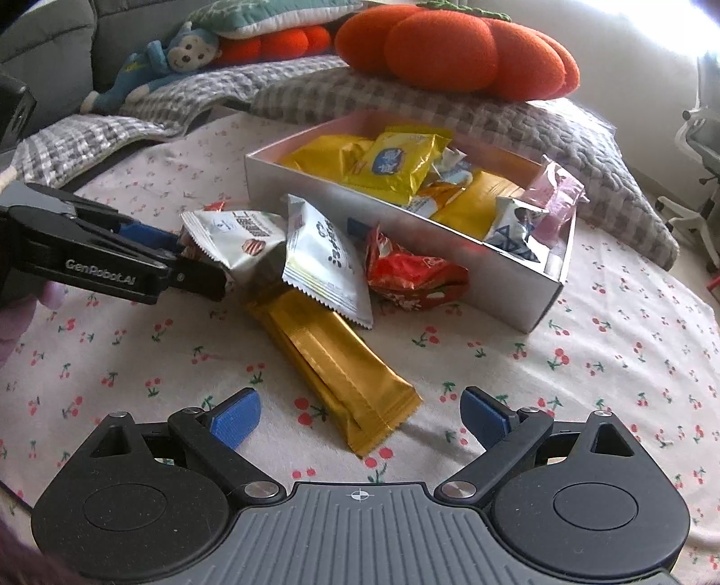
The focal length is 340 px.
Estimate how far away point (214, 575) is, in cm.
3.4
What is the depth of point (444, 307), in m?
0.204
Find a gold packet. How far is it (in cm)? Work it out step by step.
Position in the image: (333, 356)
Opposite edges: (286, 289), (392, 432)
Apparent size = sqrt((392 - 286)^2 + (432 - 289)^2) = 178 px
Physical size: about 9.1 cm
Distance = focal length * physical size / apparent size = 340 * 9.1 / 178 = 17.4 cm
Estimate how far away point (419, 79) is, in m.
0.335
